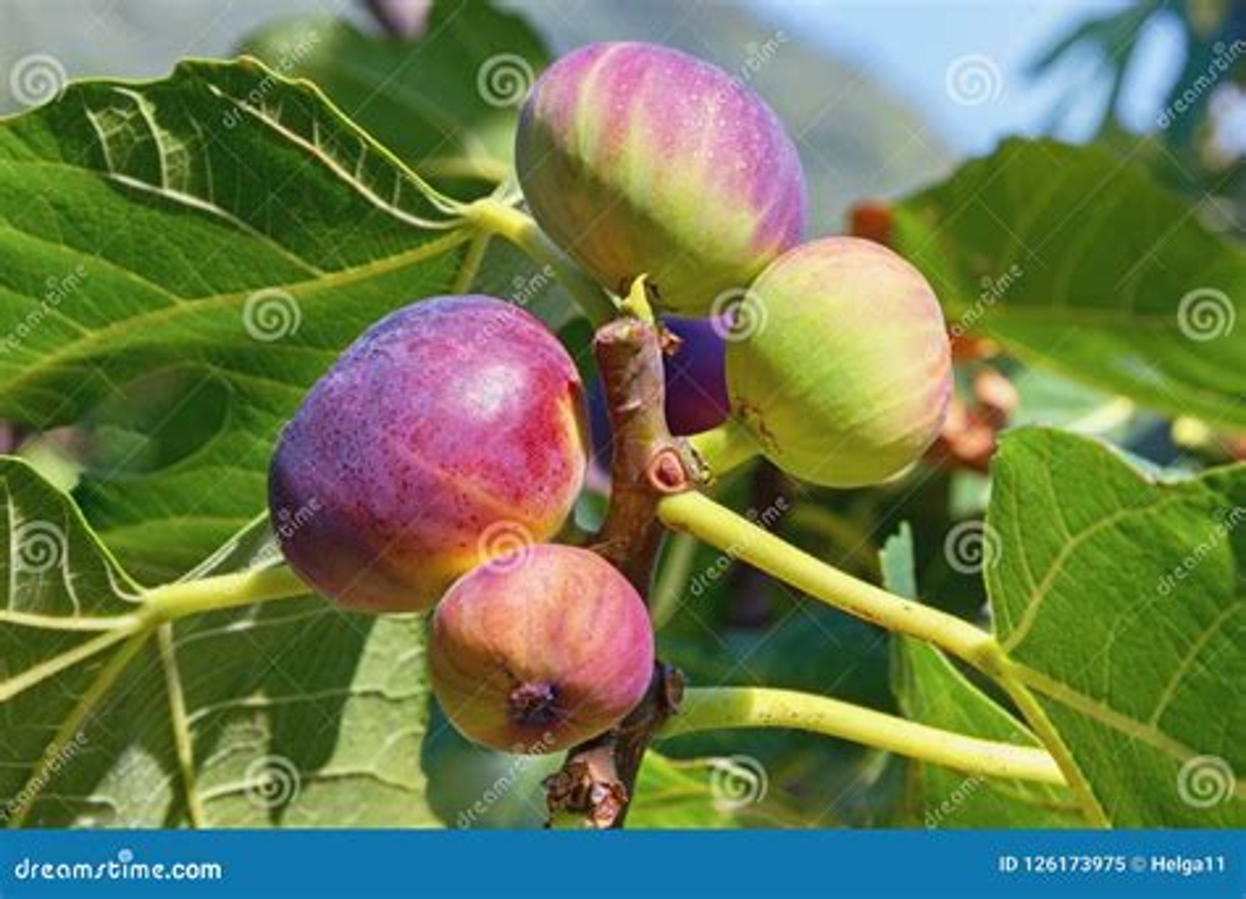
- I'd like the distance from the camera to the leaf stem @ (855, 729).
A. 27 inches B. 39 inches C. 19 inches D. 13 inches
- C
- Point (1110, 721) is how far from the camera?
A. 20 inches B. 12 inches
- A
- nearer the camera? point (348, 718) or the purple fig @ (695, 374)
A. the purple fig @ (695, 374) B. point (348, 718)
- A
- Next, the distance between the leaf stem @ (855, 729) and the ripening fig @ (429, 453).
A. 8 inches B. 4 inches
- B
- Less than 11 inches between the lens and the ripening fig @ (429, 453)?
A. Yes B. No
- B
